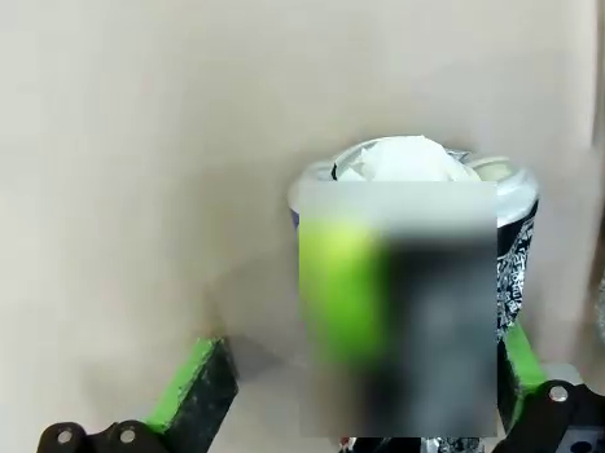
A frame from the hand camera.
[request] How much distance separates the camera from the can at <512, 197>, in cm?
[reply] 9.7 cm
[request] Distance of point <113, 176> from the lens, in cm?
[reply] 12.6 cm
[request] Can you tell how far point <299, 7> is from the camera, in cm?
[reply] 11.4 cm
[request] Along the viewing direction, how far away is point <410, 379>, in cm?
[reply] 10.3 cm
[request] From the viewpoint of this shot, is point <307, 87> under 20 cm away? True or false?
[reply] True
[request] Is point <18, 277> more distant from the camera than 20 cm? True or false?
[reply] False
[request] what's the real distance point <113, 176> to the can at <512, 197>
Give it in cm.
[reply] 10.5 cm
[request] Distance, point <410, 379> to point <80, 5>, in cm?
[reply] 13.0 cm
